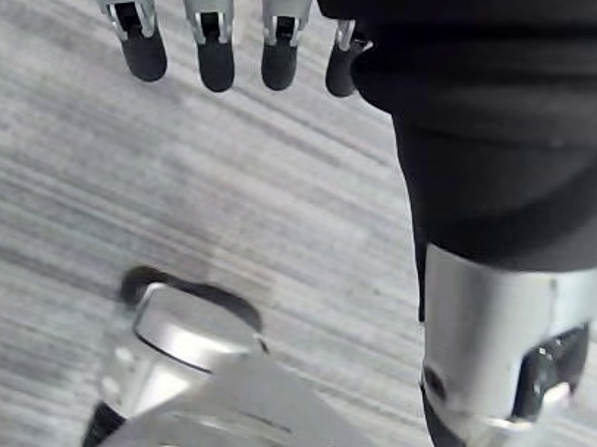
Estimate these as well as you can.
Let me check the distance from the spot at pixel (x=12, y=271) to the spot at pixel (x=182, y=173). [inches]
Just about 8.8 inches.
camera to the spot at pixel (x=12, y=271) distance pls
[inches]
Close to 18.8 inches.
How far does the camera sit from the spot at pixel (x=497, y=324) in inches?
Depth: 3.6 inches.
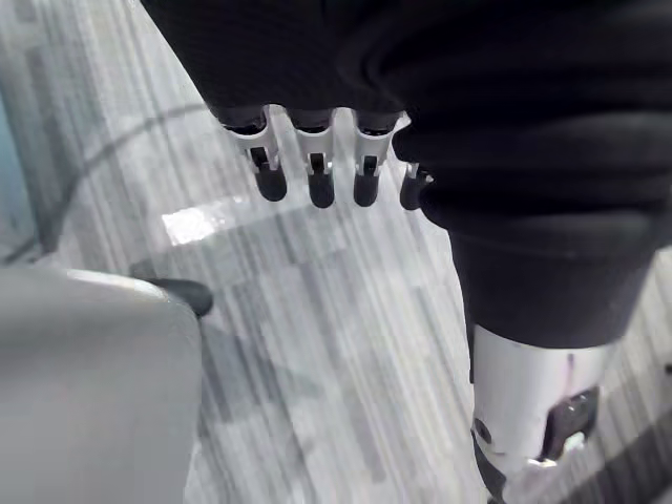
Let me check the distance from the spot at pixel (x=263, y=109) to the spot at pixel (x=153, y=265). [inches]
Just about 22.5 inches.
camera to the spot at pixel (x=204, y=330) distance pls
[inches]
Close to 23.1 inches.
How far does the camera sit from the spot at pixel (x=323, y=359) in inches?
Depth: 25.3 inches.
